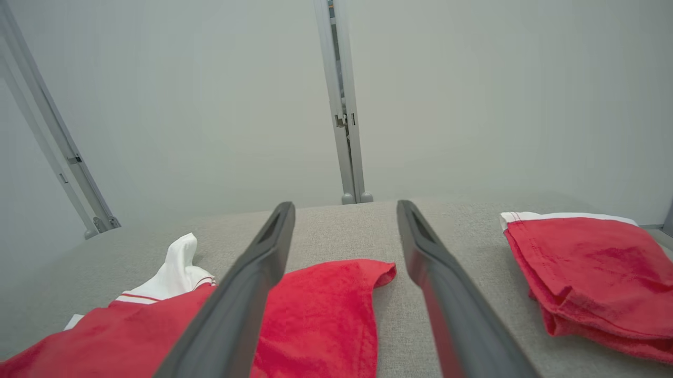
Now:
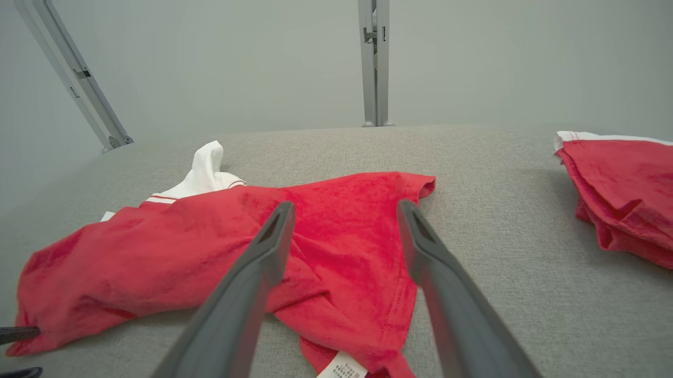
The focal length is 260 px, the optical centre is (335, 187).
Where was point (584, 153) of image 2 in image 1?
[526, 233]
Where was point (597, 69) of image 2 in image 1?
[546, 136]
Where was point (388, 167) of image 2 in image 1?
[354, 251]
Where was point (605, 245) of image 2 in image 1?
[552, 332]
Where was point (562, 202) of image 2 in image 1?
[516, 281]
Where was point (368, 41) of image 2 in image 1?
[340, 125]
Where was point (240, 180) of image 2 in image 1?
[208, 277]
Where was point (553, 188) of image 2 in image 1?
[508, 265]
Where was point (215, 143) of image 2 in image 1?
[190, 235]
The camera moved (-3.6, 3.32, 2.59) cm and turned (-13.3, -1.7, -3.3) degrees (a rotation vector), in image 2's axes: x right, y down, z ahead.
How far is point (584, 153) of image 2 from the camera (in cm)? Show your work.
Same point in image 1: (526, 233)
Lens distortion: too large to triangulate
Estimated depth: about 25.2 cm
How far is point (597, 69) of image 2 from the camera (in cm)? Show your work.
Same point in image 1: (546, 136)
Lens distortion: too large to triangulate
Estimated depth: about 63.3 cm
